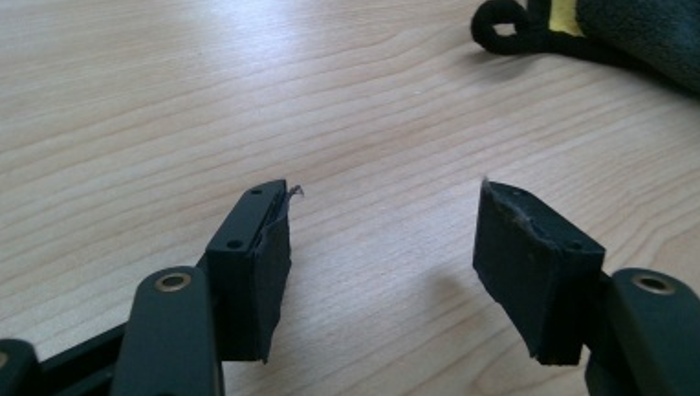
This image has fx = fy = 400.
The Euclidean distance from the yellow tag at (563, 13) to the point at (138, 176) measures 8 inches.
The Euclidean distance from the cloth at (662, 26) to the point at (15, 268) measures 9 inches.
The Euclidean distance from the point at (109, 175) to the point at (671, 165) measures 8 inches.
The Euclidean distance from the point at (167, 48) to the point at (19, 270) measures 4 inches.
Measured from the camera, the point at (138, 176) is 5 inches away.
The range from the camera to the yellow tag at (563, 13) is 7 inches.
